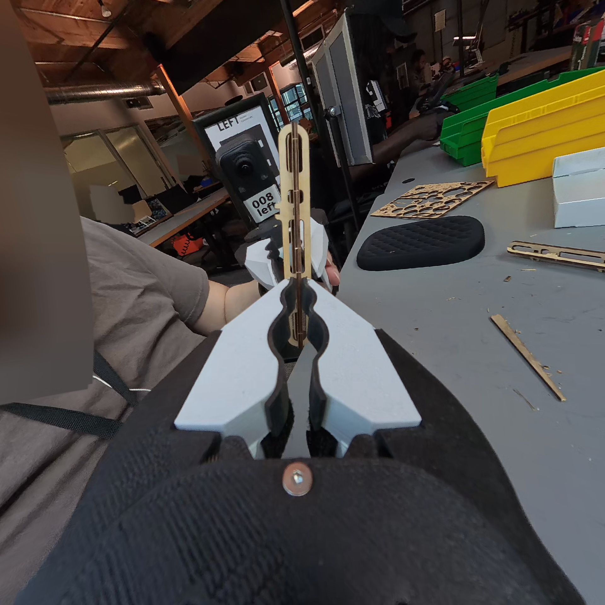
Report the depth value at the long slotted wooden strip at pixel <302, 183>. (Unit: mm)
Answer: 133 millimeters.
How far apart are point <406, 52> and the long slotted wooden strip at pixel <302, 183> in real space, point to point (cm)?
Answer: 545.8 centimeters.
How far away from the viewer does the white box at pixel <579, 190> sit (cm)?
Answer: 37.3 centimeters.
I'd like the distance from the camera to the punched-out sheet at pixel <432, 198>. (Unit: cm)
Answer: 55.0 centimeters.
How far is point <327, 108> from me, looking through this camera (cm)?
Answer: 72.0 centimeters.
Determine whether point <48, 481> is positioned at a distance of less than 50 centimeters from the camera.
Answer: Yes.
